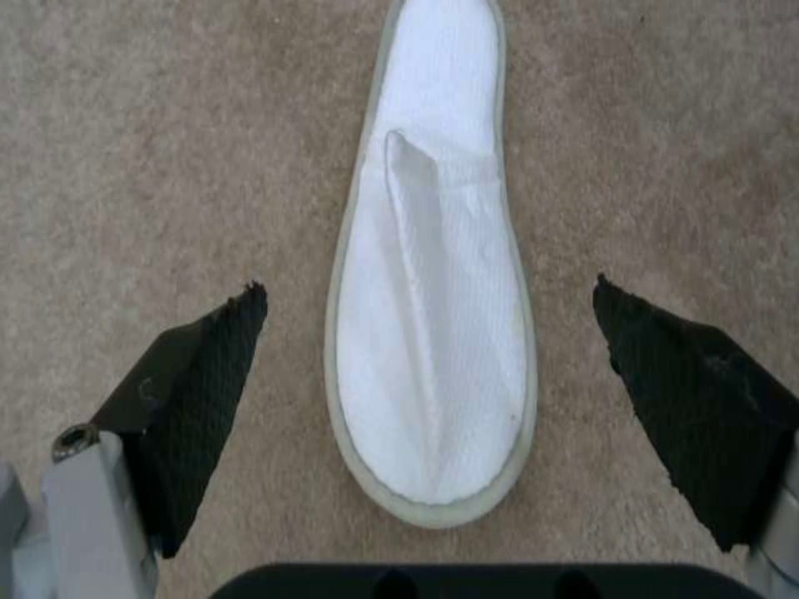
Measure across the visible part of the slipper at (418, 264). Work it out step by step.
Actual size ~ 10.5 cm
Edges: (334, 264), (520, 264)
Size in pixels = 520 - 334 = 186 px
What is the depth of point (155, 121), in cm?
27.2
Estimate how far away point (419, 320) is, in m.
0.192
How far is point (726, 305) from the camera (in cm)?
24.4
